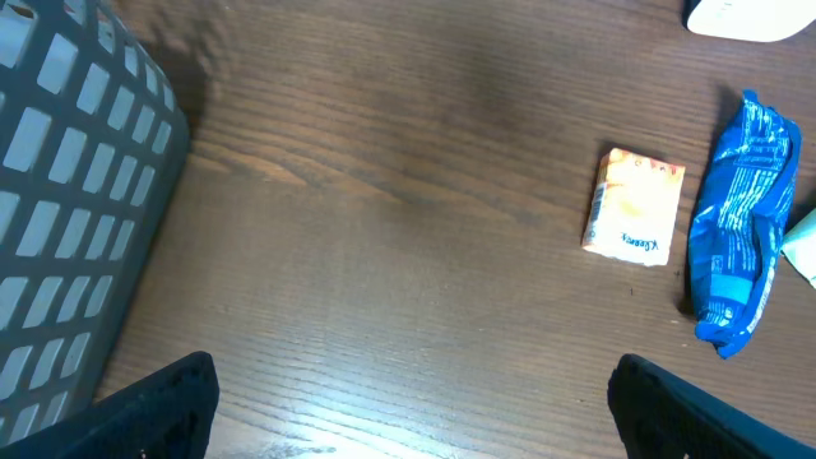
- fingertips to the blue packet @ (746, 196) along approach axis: 21 centimetres
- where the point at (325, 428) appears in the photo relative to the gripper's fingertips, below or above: below
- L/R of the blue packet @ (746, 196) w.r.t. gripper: right
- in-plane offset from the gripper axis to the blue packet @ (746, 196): right by 25 centimetres; down by 4 centimetres
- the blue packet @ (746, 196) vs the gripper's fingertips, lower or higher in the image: higher
